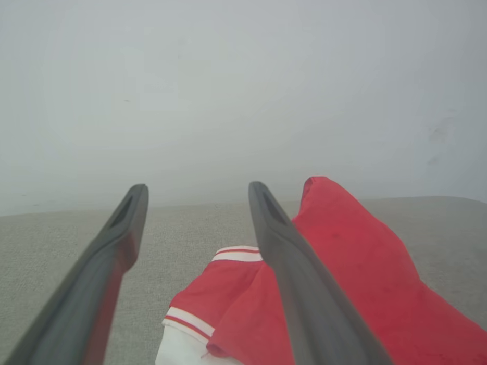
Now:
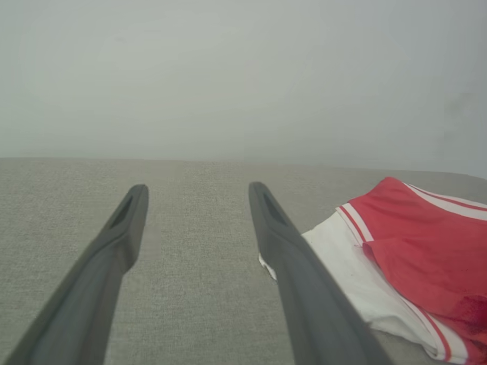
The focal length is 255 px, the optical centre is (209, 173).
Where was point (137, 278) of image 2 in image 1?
[157, 326]
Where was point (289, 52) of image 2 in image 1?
[277, 99]
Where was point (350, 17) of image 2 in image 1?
[328, 65]
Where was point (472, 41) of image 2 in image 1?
[443, 73]
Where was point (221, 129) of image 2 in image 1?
[221, 171]
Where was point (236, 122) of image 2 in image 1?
[234, 163]
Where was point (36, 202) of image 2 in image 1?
[59, 258]
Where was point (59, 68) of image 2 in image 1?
[71, 128]
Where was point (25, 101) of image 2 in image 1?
[40, 159]
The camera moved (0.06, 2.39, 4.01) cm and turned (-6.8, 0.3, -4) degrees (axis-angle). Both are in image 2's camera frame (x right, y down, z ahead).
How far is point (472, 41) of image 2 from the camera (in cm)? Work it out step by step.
Same point in image 1: (443, 73)
Lens distortion: too large to triangulate
Depth ≈ 56.0 cm
